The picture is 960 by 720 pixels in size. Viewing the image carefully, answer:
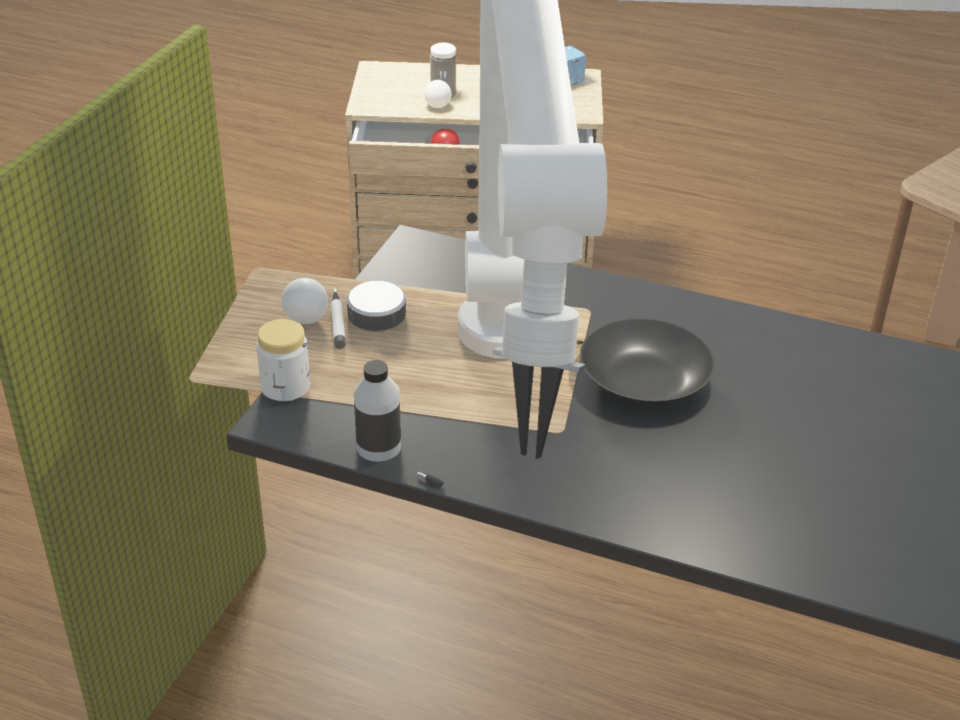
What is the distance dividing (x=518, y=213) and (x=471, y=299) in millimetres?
476

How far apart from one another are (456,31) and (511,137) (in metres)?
3.518

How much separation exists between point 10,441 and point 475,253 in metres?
1.671

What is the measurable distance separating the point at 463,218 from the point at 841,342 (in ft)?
5.242

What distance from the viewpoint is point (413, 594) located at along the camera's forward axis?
107.58 inches

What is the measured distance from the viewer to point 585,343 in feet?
6.151

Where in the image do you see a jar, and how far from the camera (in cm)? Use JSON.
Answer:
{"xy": [283, 360], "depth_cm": 177.0}

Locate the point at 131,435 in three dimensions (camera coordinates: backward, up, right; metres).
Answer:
(-2.188, -0.122, -0.562)

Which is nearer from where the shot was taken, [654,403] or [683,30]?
[654,403]

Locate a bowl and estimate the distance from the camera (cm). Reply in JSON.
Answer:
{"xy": [647, 360], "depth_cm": 189.8}

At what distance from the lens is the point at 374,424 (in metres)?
1.692

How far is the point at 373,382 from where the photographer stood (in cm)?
166.9

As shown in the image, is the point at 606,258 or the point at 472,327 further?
the point at 606,258

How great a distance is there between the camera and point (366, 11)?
4968 mm

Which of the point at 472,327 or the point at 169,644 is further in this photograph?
the point at 169,644

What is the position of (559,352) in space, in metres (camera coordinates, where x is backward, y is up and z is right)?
(-1.447, 0.008, 0.085)

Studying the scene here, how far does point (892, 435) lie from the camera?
178.6 cm

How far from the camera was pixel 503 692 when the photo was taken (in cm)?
254.3

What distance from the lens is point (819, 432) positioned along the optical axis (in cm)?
178.8
